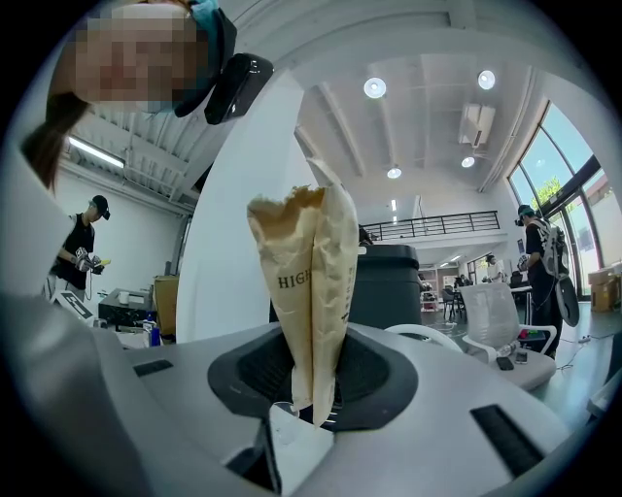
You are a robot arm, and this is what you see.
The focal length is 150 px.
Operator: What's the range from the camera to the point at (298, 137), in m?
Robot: 3.90
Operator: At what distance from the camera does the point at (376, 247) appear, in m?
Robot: 0.40
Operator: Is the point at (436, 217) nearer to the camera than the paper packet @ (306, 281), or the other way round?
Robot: paper packet @ (306, 281)
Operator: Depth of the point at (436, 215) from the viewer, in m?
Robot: 4.29
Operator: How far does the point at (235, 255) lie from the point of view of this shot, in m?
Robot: 0.38
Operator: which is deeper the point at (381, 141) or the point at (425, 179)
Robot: point at (425, 179)
